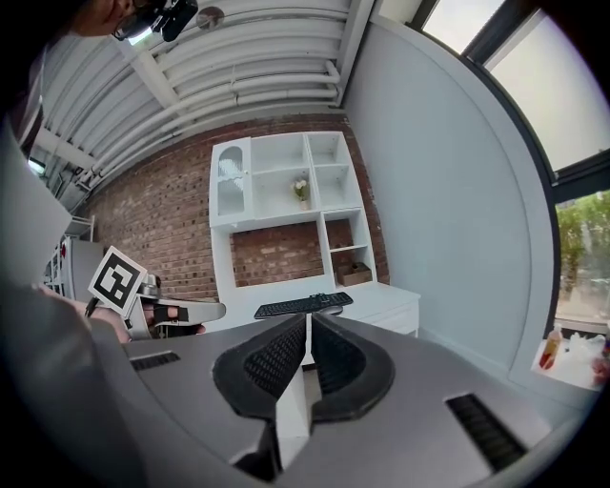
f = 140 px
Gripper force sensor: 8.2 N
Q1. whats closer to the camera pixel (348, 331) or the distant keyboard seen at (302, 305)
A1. Pixel (348, 331).

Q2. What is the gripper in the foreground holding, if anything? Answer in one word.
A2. Nothing

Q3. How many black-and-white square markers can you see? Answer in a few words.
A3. Just one

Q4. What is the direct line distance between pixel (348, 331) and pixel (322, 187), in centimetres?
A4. 120.0 cm.

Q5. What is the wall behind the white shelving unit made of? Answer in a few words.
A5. Reddish-brown brick

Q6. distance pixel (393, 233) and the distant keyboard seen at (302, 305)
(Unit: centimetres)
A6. 92.7 cm.

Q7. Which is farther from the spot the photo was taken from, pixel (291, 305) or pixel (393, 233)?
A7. Pixel (393, 233).

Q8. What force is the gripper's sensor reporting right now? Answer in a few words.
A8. 8.2 N

